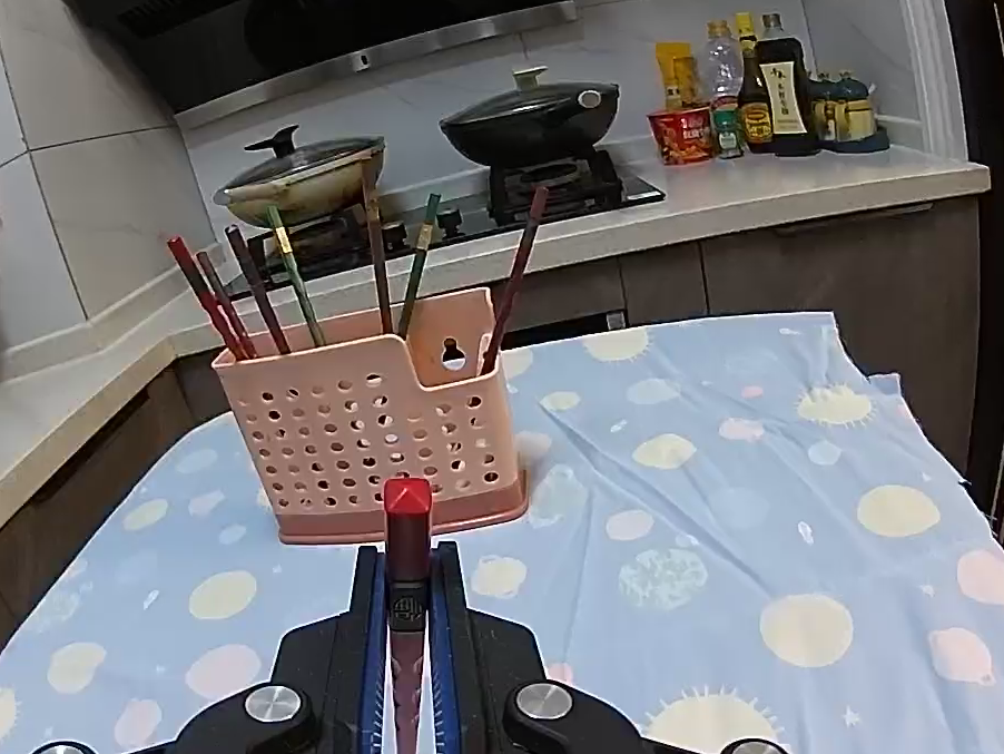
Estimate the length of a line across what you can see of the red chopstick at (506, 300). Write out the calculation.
Real size ≈ 13.0 cm
Opposite edges: (483, 374), (544, 185)
Size in the image = sqrt((544 - 483)^2 + (374 - 185)^2) = 199 px
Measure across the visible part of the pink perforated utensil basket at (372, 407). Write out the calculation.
Real size ≈ 18.1 cm
Opposite edges: (249, 451), (506, 401)
Size in the image = sqrt((506 - 249)^2 + (451 - 401)^2) = 262 px
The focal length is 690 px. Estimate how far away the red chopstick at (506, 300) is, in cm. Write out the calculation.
Depth = focal length * real size / size in the image = 690 * 13.0 / 199 = 45.1 cm
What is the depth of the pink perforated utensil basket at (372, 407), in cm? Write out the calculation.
Depth = focal length * real size / size in the image = 690 * 18.1 / 262 = 47.7 cm
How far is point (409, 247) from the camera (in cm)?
107.0
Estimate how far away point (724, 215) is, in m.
0.846
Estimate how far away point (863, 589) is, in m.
0.298
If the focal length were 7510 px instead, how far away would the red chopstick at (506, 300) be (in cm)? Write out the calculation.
Depth = focal length * real size / size in the image = 7510 * 13.0 / 199 = 490.6 cm
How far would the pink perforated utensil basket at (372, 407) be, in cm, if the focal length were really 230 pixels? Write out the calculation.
Depth = focal length * real size / size in the image = 230 * 18.1 / 262 = 15.9 cm
